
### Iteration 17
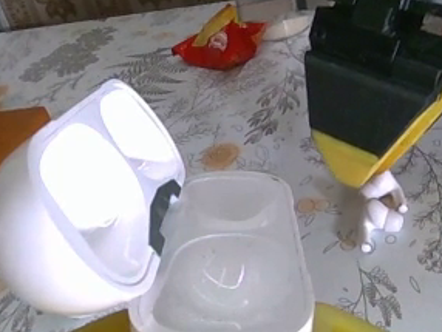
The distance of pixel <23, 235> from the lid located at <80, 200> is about 1.2 cm.
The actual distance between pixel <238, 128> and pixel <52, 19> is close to 48.5 cm.
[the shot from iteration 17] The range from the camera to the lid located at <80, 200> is 7.3 cm.
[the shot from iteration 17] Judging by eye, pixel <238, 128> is 45.0 cm from the camera.

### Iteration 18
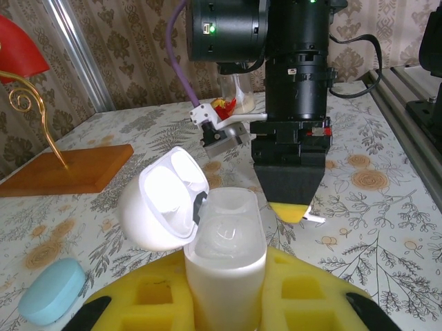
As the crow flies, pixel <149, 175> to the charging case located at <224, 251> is 3.0 cm.
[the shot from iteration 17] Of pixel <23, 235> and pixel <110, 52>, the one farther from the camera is pixel <110, 52>.

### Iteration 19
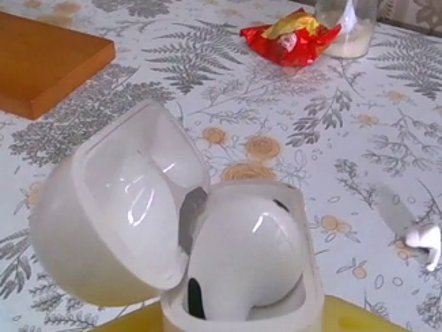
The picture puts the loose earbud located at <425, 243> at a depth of 33.1 cm.
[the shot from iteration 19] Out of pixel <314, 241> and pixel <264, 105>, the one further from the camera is pixel <264, 105>.
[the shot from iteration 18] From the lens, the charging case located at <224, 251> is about 7.1 cm away.

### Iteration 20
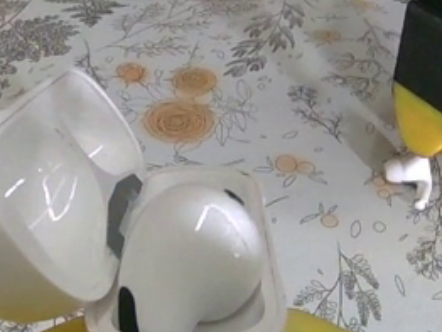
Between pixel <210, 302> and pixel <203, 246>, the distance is 0.6 cm.
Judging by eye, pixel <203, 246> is 7.4 cm from the camera.
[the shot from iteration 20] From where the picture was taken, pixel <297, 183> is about 33.0 cm away.

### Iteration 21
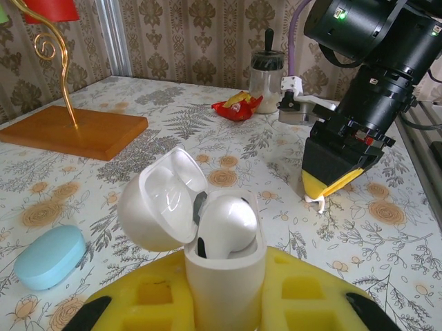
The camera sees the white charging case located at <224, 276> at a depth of 6.0 cm.
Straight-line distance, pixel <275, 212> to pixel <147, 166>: 19.7 cm.

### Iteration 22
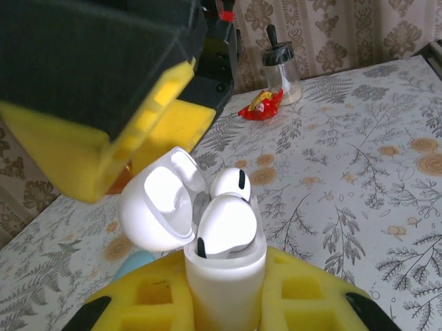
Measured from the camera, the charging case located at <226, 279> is 6.0 cm away.
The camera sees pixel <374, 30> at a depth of 56.9 cm.
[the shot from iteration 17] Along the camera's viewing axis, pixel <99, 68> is 61.0 cm out.
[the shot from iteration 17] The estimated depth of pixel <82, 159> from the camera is 7.6 cm.
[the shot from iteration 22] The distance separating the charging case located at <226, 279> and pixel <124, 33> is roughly 6.7 cm.
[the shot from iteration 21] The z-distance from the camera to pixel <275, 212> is 31.2 cm.
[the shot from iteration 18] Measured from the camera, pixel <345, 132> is 41.1 cm away.
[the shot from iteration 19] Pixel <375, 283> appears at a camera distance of 31.2 cm.
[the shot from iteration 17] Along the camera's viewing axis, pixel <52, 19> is 82.7 cm out.
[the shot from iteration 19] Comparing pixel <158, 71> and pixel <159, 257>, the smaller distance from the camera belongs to pixel <159, 257>.
